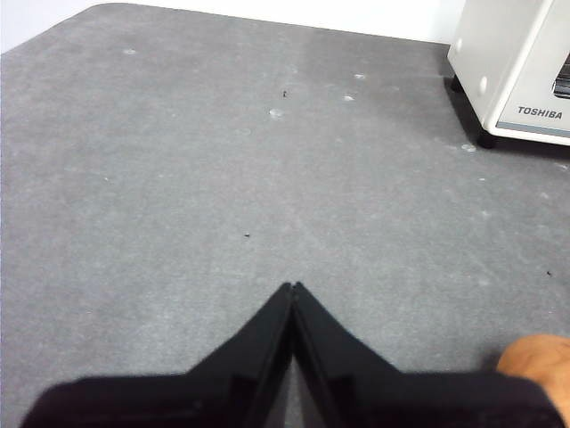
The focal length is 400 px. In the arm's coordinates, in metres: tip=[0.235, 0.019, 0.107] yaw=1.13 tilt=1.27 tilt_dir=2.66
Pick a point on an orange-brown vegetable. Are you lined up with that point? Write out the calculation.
Orange-brown vegetable: pixel (539, 361)
Where the gripper would land if it went straight down: below the picture
Error right in the picture ≈ 0.115 m
Error up in the picture ≈ 0.022 m
Picture right, in the arm's axes = (cos(yaw), sin(yaw)) = (cos(1.13), sin(1.13)) = (0.427, 0.904)
Picture up, in the arm's axes = (-sin(yaw), cos(yaw)) = (-0.904, 0.427)
Move = error right × picture right + error up × picture up = 0.115 × (0.427, 0.904) + 0.022 × (-0.904, 0.427) = (0.029, 0.113) m
New position = tip + move = (0.235, 0.019) + (0.029, 0.113) = (0.264, 0.132) m
Length of the move = √(0.029² + 0.113²) = 0.117 m
Lined up (within 0.02 m)? 0.117 ≥ 0.02, so no
